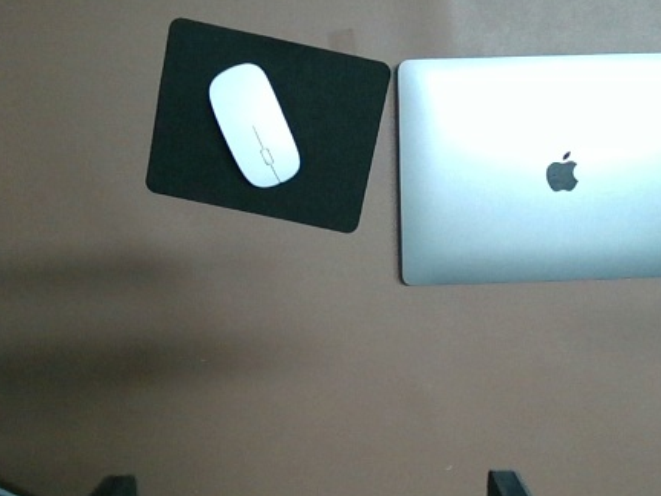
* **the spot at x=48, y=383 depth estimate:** 61.0cm
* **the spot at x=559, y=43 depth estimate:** 53.7cm
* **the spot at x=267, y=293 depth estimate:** 58.7cm
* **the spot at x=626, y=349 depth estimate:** 58.3cm
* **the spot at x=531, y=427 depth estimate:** 60.0cm
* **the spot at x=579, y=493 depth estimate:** 61.1cm
